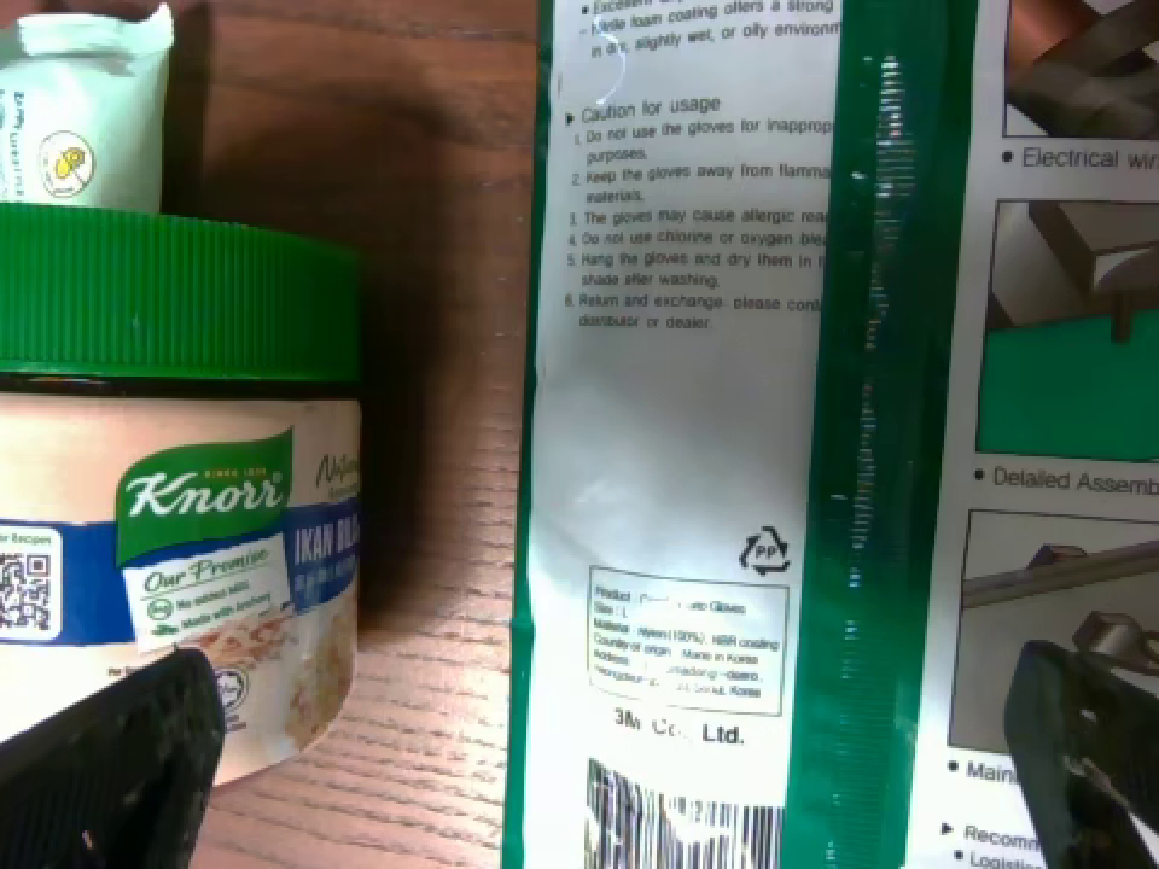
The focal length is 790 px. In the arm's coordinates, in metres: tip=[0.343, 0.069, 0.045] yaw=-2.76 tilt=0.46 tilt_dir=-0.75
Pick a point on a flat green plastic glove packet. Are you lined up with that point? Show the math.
Flat green plastic glove packet: at (805, 363)
Spot straight below the gripper: (650, 630)
Error right in the image ≈ 0.026 m
Error up in the image ≈ 0.046 m
Image right, in the arm's axes = (cos(yaw), sin(yaw)) = (cos(-2.76), sin(-2.76)) = (-0.928, -0.372)
Image up, in the arm's axes = (-sin(yaw), cos(yaw)) = (0.372, -0.928)
Move = error right × image right + error up × image up = 0.026 × (-0.928, -0.372) + 0.046 × (0.372, -0.928) = (-0.007, -0.052) m
Goal = tip + move = (0.343, 0.069) + (-0.007, -0.052) = (0.336, 0.017) m
Length of the move = √((-0.007)² + (-0.052)²) = 0.052 m
Lined up (within 0.02 m)? 0.052 ≥ 0.02, so no
